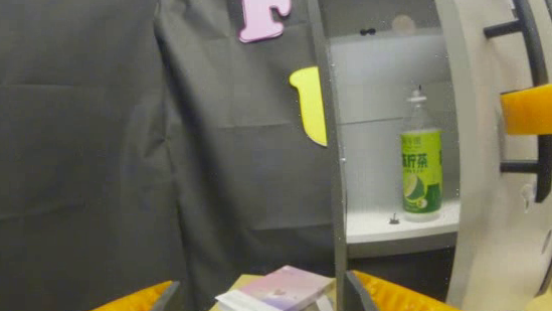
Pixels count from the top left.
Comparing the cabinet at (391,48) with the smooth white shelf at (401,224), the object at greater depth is the cabinet.
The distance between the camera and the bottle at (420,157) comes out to 18 in.
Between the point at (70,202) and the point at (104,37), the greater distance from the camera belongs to the point at (104,37).
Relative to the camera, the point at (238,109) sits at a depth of 45 in.
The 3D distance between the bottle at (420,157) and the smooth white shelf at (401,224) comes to 5 in.
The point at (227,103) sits 45 in from the camera.
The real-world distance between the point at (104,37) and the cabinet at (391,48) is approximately 37 in.
